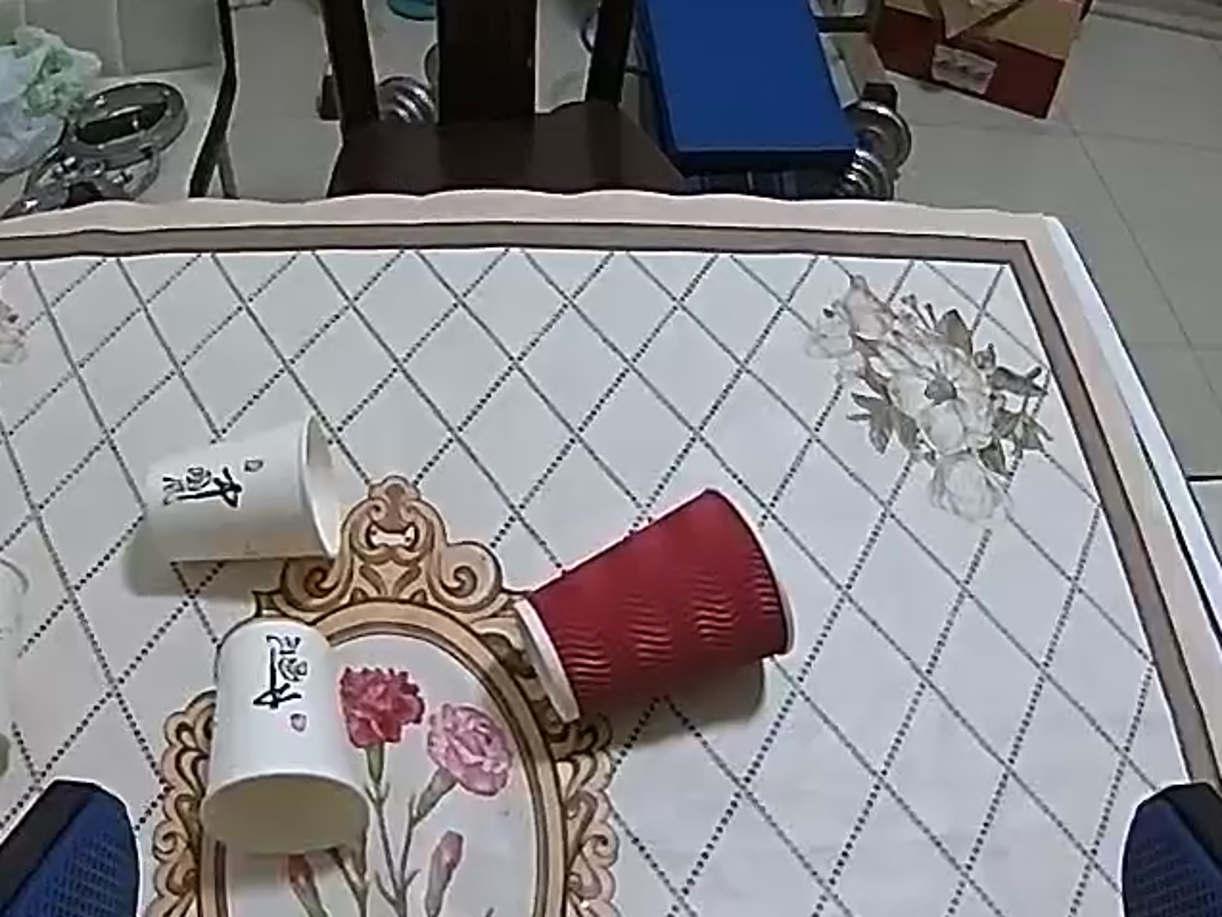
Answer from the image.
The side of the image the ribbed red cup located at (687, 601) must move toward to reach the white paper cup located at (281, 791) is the left.
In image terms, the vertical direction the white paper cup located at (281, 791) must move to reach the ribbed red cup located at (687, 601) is up.
